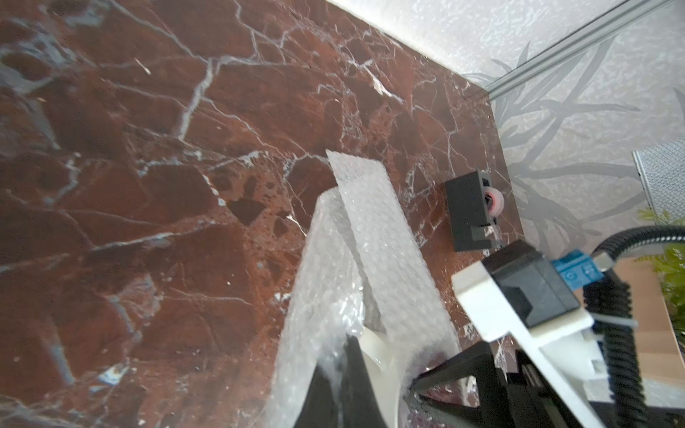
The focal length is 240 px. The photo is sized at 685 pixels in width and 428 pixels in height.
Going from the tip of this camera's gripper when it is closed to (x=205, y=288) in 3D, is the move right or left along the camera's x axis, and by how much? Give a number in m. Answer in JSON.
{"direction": "left", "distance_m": 0.103}

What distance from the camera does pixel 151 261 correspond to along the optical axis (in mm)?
166

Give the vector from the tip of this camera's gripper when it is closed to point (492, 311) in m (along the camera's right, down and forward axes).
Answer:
(0.075, -0.005, 0.024)

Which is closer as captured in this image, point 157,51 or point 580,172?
point 157,51

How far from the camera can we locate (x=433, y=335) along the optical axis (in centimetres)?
20.1

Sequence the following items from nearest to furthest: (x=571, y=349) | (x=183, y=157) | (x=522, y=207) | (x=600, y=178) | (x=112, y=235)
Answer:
(x=571, y=349) < (x=112, y=235) < (x=183, y=157) < (x=600, y=178) < (x=522, y=207)

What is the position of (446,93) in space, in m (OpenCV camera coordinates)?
(0.216, -0.228, 0.489)

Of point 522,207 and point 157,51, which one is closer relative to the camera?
point 157,51

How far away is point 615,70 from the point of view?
1.695 feet

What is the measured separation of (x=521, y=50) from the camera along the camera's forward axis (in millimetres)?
566

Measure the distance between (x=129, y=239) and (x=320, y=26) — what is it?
308 mm

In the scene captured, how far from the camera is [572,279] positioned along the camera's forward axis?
11.7 centimetres

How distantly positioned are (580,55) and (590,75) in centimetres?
5.0

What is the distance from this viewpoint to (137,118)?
17.7 cm

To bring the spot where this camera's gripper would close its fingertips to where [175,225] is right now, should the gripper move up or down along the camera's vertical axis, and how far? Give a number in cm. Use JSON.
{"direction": "up", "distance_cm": 4.2}

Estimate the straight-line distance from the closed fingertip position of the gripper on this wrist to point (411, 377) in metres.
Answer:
0.129

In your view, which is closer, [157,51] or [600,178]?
[157,51]

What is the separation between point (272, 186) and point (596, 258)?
0.225m

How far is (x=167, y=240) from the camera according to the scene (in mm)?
173

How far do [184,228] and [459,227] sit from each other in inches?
14.61

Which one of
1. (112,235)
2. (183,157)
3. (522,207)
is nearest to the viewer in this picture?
(112,235)

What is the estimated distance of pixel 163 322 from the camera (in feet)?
0.535

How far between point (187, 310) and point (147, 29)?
21.0cm

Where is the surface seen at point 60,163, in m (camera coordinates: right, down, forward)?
(-0.175, -0.029, 0.150)

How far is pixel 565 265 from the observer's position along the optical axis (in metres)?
0.119

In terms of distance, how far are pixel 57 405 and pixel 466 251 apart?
1.534ft

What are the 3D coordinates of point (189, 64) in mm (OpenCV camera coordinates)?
(-130, -120, 206)
